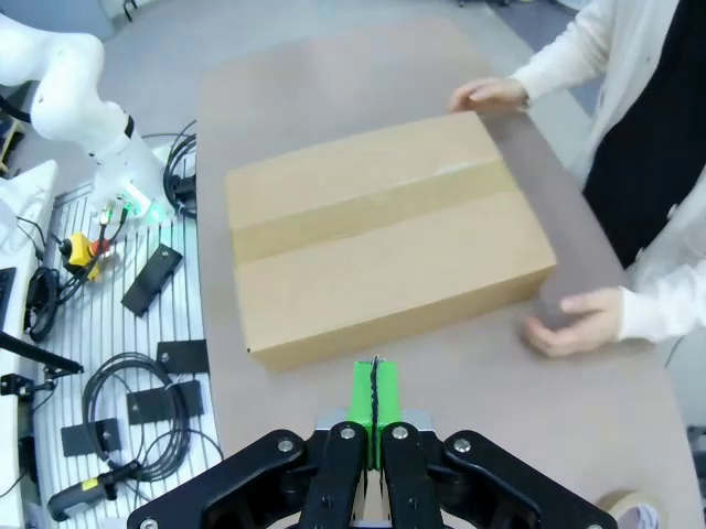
[request] What's the distance to pixel x=248, y=374 from the camera position? Report lengths in mm.
[reply] I'd say 487 millimetres.
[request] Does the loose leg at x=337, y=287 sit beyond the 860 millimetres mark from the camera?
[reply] I'd need a view that shows the loose leg, and this one doesn't.
[request] For the log: distance between pixel x=53, y=254 and the box at x=381, y=234? Report lengths in mm.
[reply] 838 millimetres
